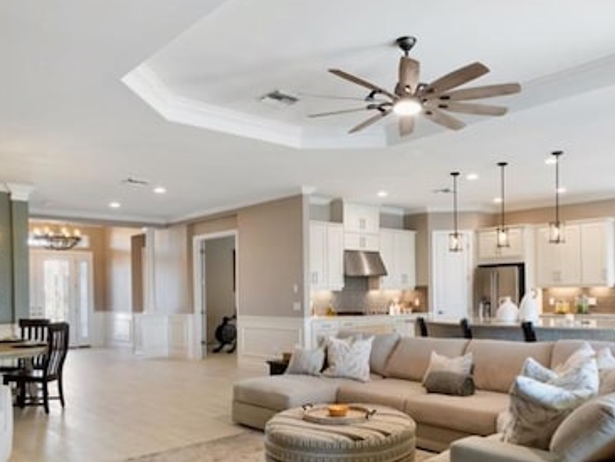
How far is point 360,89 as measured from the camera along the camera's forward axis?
4.77m

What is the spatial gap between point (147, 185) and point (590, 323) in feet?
21.2

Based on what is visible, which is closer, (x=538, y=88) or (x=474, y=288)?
(x=538, y=88)

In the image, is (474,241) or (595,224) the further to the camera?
(474,241)

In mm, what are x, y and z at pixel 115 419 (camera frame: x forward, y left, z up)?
(5705, 1993, -1979)

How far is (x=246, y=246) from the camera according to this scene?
31.1 feet

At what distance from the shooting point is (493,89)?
132 inches

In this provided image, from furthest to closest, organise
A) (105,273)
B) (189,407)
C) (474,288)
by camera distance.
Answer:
(105,273) → (474,288) → (189,407)

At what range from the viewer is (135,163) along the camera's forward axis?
6763 millimetres

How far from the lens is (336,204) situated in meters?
9.23

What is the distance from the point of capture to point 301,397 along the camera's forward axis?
4.78 meters

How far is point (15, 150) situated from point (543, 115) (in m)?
5.36

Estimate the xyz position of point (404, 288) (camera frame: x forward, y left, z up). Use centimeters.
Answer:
(1004, -183, -109)

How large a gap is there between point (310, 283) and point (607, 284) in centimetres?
483

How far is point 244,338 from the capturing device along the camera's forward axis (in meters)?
9.32

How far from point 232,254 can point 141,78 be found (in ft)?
28.1

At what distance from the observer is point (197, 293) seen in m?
10.8

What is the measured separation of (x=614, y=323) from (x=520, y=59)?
466 centimetres

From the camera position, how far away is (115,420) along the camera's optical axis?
5.63 meters

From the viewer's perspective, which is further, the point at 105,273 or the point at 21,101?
the point at 105,273

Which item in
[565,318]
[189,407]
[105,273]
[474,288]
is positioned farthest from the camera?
[105,273]

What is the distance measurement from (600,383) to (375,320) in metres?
5.97

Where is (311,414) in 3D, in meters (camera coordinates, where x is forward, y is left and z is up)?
(3.75, -0.03, -1.30)
